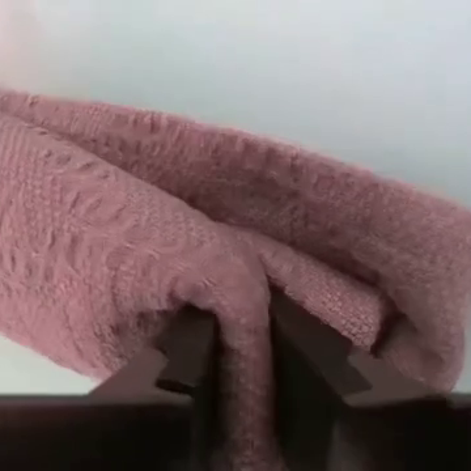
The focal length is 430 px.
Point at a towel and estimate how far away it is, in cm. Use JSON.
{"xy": [100, 213], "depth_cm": 10.5}
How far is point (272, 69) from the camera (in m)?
0.126
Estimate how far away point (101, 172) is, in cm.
11.1
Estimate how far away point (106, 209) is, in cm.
10.4
